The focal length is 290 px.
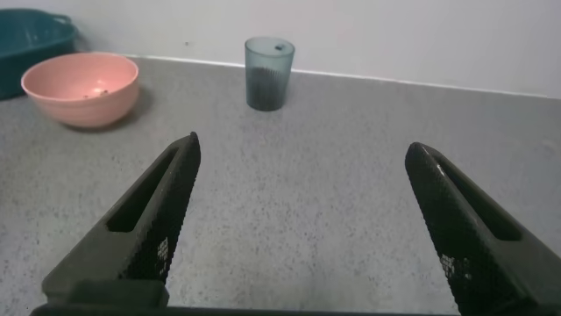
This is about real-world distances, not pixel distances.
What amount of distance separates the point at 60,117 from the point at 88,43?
318 mm

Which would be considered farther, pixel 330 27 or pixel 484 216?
pixel 330 27

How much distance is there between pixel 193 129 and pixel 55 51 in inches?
10.46

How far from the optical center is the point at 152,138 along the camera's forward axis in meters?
0.43

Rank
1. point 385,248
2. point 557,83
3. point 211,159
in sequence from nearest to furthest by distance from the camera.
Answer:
point 385,248
point 211,159
point 557,83

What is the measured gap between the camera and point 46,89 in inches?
16.54

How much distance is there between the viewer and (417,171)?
0.378ft

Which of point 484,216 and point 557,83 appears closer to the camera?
point 484,216

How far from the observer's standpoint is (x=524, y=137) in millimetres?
556

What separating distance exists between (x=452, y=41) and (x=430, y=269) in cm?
53.6

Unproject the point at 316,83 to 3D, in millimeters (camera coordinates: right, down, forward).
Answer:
(83, -170, 627)

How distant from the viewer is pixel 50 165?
37.3cm

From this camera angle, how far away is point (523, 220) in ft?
1.28

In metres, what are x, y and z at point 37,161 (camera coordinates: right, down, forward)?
(-0.322, 0.001, 0.375)

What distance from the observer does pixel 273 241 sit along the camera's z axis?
324mm

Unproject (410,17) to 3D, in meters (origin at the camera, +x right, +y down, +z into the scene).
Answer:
(0.278, -0.301, 0.593)

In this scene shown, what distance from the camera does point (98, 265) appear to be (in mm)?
66

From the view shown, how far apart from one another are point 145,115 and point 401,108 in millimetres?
493

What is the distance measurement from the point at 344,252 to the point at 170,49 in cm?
55.8

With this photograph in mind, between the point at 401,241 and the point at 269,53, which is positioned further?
the point at 269,53

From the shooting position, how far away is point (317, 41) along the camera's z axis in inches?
24.45

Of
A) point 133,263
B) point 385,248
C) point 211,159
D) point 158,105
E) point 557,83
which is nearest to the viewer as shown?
point 133,263

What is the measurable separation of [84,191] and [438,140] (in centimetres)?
56.2
